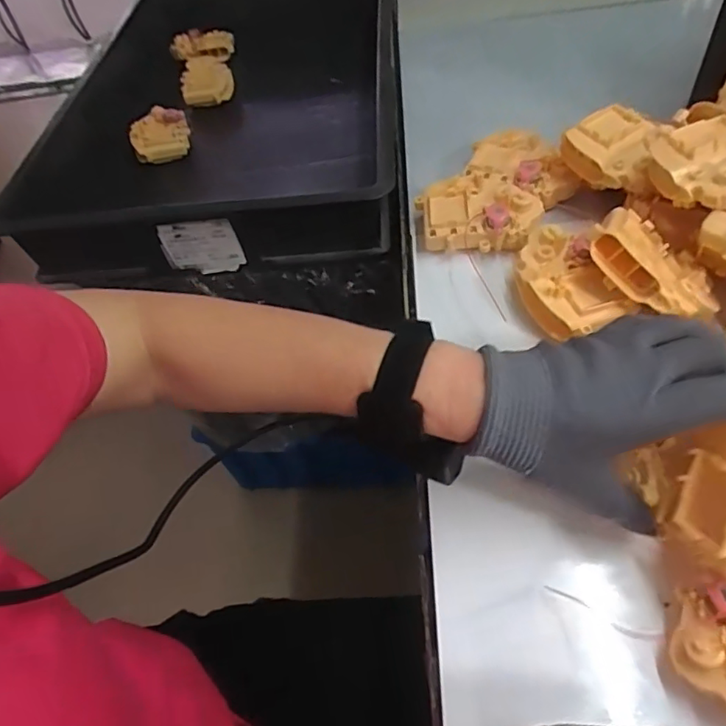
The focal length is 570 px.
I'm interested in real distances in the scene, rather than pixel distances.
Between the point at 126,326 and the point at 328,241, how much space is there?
0.915 ft

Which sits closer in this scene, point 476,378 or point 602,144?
point 476,378

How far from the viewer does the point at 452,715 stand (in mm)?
289

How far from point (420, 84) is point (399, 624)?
0.586m

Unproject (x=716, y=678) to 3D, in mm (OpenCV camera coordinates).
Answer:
(164, 147, 263)

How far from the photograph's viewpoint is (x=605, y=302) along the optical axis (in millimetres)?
392

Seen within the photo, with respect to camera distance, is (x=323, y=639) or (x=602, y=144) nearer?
(x=602, y=144)

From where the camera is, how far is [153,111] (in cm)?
73.1

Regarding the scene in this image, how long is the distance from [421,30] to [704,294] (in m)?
0.507

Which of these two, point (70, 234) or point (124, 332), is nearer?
point (124, 332)

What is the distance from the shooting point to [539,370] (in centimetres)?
29.3

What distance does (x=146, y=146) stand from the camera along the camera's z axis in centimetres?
71.1

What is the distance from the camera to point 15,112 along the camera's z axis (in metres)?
2.266

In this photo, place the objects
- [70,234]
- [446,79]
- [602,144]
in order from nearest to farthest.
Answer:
[602,144] < [70,234] < [446,79]

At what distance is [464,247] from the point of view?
1.538 ft

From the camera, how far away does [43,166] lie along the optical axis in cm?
74.9

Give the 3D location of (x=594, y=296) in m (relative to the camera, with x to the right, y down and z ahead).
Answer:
(0.162, -0.047, 0.397)

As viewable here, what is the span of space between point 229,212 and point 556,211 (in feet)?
0.962

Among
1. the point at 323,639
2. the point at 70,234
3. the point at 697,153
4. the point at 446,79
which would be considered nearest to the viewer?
the point at 697,153

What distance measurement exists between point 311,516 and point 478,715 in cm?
81.4

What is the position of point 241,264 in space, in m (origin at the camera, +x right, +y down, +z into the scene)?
(-0.126, -0.102, 0.590)

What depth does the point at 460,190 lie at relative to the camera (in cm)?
47.8
